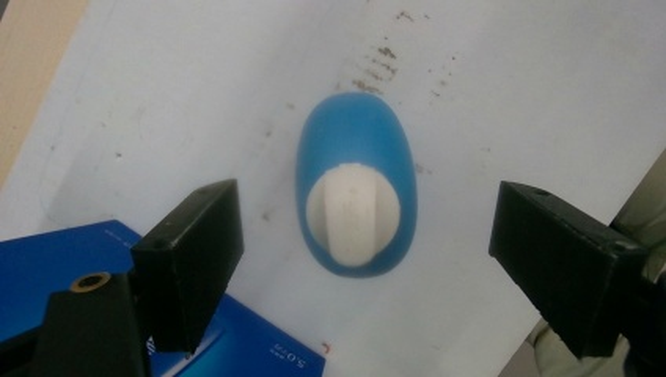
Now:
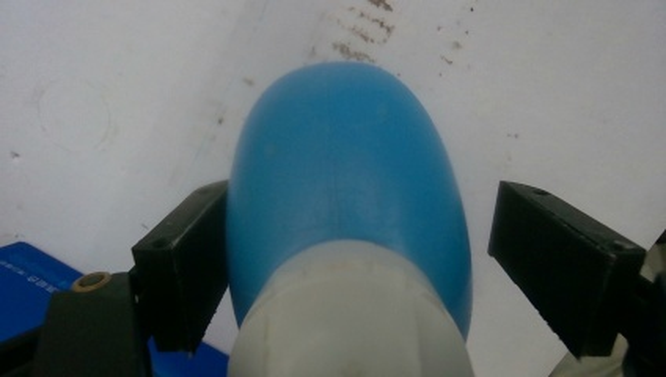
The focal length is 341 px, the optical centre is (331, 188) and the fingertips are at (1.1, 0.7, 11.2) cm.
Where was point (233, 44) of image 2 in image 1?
[280, 79]
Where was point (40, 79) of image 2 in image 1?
[142, 101]
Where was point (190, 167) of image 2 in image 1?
[244, 166]
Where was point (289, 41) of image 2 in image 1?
[321, 78]
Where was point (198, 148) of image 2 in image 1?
[251, 153]
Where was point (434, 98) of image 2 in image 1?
[426, 120]
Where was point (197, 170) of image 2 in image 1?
[249, 169]
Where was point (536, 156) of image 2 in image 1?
[504, 165]
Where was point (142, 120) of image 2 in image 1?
[211, 131]
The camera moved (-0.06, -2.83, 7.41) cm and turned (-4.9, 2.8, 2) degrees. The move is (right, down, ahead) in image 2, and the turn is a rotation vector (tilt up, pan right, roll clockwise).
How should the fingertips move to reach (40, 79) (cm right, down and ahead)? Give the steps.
Same point in image 1: (142, 101)
Lens distortion: small
Without the rotation = (142, 101) rotated by (4.9, -2.8, -2) degrees = (111, 73)
Shift in x = 111 - 40 = 71 px
Pixels from centre = 111 - 331 = -220 px
Depth = (focal length * move right - pixels from centre * move ahead) / shift = (341 * (-0.06) - (-220) * 7.41) / 71 = (-20.46 - (-1630.2)) / 71 = 1609.74 / 71 = 22.7 cm
Right of the camera ~ -19.6 cm
Down from the camera ~ -7.3 cm
Offset = (right, down, depth) - fingertips = (-19.6, -7.3, 22.7) - (1.1, 0.7, 11.2) = (-20.7, -8.0, 11.5) cm
Would the fingertips close on that exact spot? no
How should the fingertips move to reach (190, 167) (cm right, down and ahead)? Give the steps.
Same point in image 1: (244, 166)
Lens distortion: small
Without the rotation = (244, 166) rotated by (4.9, -2.8, -2) degrees = (224, 139)
Shift in x = 224 - 190 = 34 px
Pixels from centre = 224 - 331 = -107 px
Depth = (focal length * move right - pixels from centre * move ahead) / shift = (341 * (-0.06) - (-107) * 7.41) / 34 = (-20.46 - (-792.87)) / 34 = 772.41 / 34 = 22.7 cm
Right of the camera = (x - centre x) * depth / focal length = (190 - 331) * 22.7 / 341 = -9.4 cm
Down from the camera = (y - centre y) * depth / focal length = (167 - 188) * 22.7 / 341 = -1.4 cm
Offset = (right, down, depth) - fingertips = (-9.4, -1.4, 22.7) - (1.1, 0.7, 11.2) = (-10.5, -2.1, 11.5) cm
Would the fingertips close on that exact spot? no
